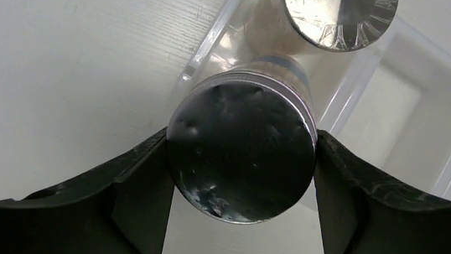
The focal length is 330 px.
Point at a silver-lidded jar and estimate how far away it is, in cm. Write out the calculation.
Location: (242, 131)
Endpoints: (218, 74), (273, 217)
Apparent span = sqrt((273 - 218)**2 + (217 - 74)**2) = 153 px
Real span ~ 5.8 cm
Distance from the camera = focal length * real span / apparent span = 330 * 5.8 / 153 = 12.5 cm
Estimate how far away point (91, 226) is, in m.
0.071
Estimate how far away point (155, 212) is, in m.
0.113
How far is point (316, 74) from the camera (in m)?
0.291
